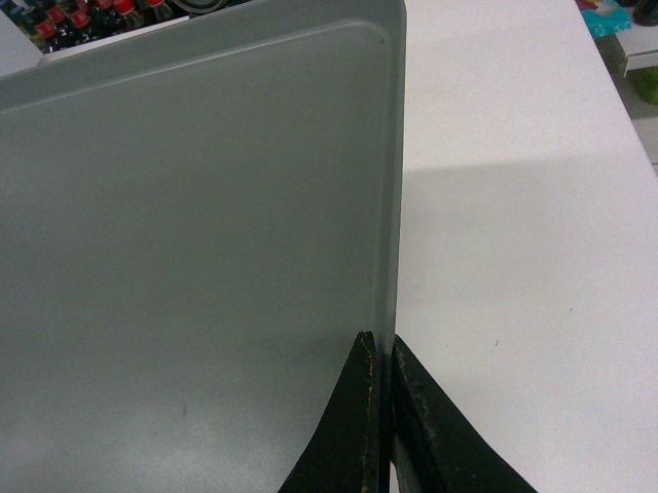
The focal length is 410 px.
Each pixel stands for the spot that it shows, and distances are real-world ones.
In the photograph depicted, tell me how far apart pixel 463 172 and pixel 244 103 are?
0.20 meters

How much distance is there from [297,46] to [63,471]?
0.18 metres

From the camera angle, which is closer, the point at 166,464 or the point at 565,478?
the point at 166,464

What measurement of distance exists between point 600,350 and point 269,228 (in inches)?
7.56

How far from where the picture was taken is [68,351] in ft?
0.46

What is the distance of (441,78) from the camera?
38.8 centimetres

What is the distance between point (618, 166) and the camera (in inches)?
10.96

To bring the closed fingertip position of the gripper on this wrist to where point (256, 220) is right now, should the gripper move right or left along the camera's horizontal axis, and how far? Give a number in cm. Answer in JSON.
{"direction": "left", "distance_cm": 3.7}

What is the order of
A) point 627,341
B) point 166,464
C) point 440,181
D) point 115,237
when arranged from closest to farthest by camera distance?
point 166,464
point 115,237
point 627,341
point 440,181

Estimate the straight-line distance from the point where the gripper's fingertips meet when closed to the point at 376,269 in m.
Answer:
0.03

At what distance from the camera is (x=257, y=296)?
0.13m

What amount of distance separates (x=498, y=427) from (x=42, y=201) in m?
0.25

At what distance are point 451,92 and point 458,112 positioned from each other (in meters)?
0.03

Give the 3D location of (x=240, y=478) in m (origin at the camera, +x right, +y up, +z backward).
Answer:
(-0.024, -0.056, -0.103)

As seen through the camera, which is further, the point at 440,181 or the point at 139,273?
the point at 440,181

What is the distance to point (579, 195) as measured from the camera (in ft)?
0.89

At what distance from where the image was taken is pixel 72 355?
139 millimetres

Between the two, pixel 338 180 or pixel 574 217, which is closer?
pixel 338 180

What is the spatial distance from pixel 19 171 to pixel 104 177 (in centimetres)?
5.9

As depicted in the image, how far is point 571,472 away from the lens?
19.8 cm

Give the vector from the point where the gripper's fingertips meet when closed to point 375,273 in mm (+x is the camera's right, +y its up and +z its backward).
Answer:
(2, 17, -16)

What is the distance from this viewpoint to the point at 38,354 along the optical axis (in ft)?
0.47

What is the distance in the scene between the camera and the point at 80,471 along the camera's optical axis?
11.9 cm

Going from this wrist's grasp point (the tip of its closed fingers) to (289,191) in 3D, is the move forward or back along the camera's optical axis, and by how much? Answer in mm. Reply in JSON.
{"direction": "forward", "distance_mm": 42}

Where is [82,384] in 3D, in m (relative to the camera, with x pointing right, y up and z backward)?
(-0.082, -0.042, -0.132)

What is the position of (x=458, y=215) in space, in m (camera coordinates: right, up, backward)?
(0.086, 0.028, -0.295)

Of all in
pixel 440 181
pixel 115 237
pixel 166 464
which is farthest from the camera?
pixel 440 181
